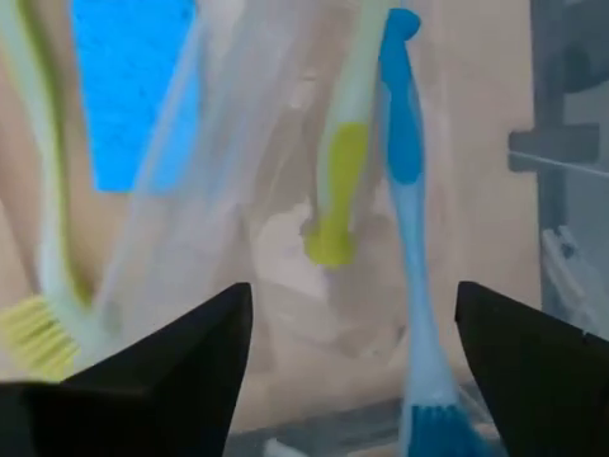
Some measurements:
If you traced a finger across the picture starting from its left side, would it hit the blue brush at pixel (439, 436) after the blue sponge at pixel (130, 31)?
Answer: yes
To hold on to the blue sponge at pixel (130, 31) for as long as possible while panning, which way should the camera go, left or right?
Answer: left
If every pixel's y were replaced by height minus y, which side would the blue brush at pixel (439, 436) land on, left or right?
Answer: right
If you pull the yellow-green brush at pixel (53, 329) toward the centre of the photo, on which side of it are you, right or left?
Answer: right
